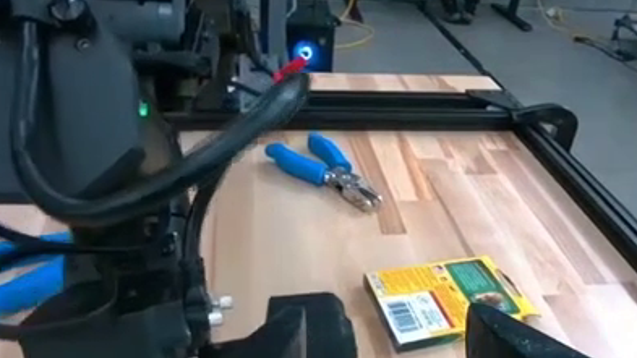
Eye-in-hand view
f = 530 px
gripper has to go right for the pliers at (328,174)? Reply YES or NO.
NO
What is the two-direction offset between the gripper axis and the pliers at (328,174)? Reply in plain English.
To line the gripper up with the pliers at (328,174) in its own frame, it should move 2.9 cm to the left and 6.3 cm down.
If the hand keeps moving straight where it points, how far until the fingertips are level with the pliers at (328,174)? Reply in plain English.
The along-axis distance from the fingertips to the pliers at (328,174) works out to 41.4 cm.
